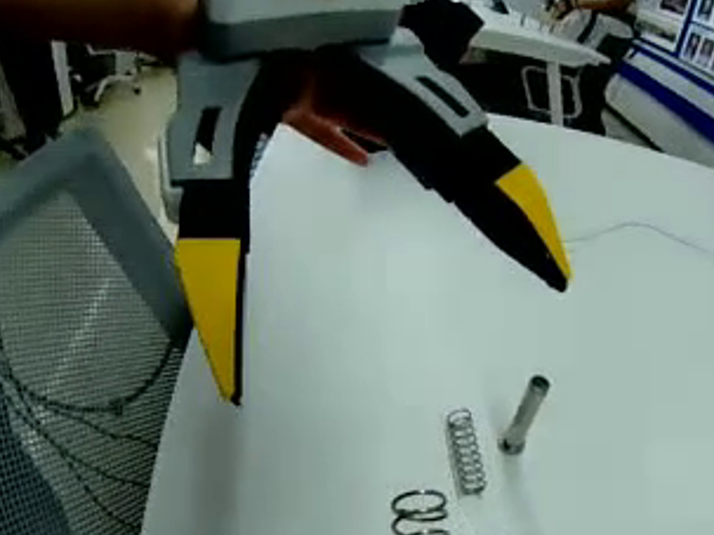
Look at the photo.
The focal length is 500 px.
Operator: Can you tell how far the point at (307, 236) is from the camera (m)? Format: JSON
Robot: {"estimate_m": 0.456}
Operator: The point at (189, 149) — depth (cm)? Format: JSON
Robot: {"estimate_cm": 15.8}
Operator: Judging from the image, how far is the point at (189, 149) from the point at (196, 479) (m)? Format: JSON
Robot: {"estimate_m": 0.185}
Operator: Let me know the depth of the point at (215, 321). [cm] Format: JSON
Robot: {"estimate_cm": 13.9}
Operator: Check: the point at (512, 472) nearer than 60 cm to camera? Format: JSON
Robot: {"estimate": true}
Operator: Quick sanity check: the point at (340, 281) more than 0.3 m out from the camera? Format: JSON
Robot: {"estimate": true}
